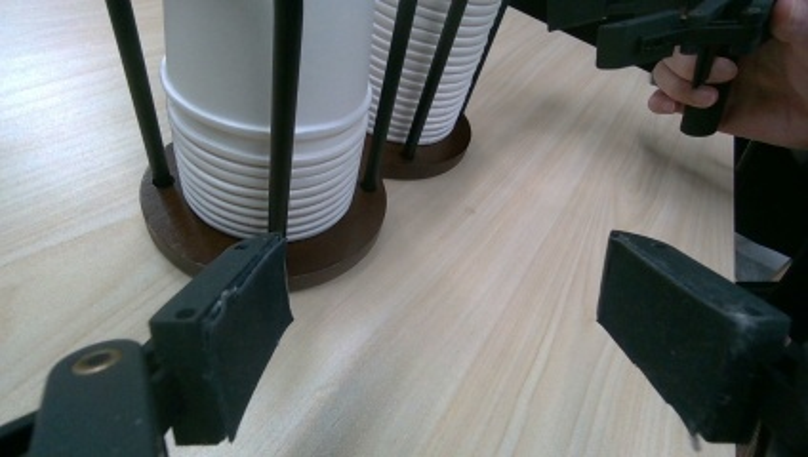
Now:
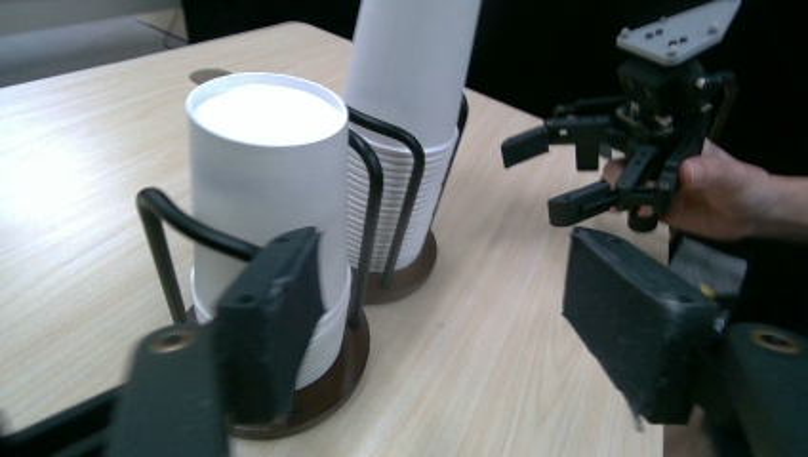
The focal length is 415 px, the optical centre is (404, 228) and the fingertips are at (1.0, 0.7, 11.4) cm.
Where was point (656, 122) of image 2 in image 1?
out of view
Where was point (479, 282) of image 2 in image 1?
[518, 175]
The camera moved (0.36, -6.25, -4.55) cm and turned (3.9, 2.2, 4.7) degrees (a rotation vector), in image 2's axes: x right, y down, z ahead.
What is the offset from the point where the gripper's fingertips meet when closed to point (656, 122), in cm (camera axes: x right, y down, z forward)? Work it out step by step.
Same point in image 1: out of view, so can't triangulate
Depth ≈ 28.4 cm
Right of the camera ≈ 17.4 cm
Down from the camera ≈ -7.3 cm
From the fingertips = (right, down, depth) − fingertips = (17.4, -7.3, 28.4) − (1.0, 0.7, 11.4) = (16.4, -8.0, 17.0) cm
Between the fingers? no
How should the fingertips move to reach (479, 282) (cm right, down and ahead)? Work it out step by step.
Same point in image 1: (518, 175)
Lens distortion: small
With the camera's turn undone = (518, 175) rotated by (-3.9, -2.2, -4.7) degrees = (497, 196)
Parallax in y = 196 − 282 = -86 px
Pixels from centre = 196 − 228 = -32 px
Depth = (focal length × move down − pixels from centre × move ahead) ÷ parallax = (415 × (-6.25) − (-32) × (-4.55)) ÷ (-86) = (-2593.75 − 145.6) ÷ (-86) = -2739.35 ÷ (-86) = 31.9 cm
Right of the camera = (x − centre x) × depth ÷ focal length = (479 − 404) × 31.9 ÷ 415 = 5.8 cm
Down from the camera = (y − centre y) × depth ÷ focal length = (282 − 228) × 31.9 ÷ 415 = 4.2 cm
From the fingertips = (right, down, depth) − fingertips = (5.8, 4.2, 31.9) − (1.0, 0.7, 11.4) = (4.8, 3.5, 20.5) cm
Between the fingers? no
